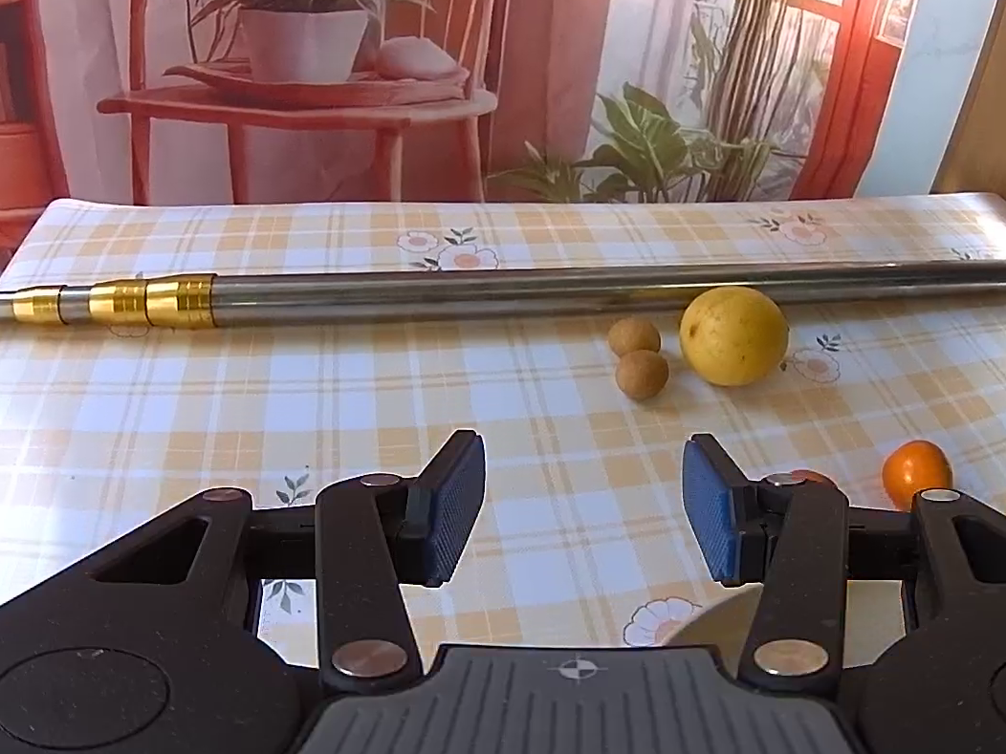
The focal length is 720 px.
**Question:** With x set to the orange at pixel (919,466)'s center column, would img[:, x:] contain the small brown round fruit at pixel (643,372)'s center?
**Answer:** no

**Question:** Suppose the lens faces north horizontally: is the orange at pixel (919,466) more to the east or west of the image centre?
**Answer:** east

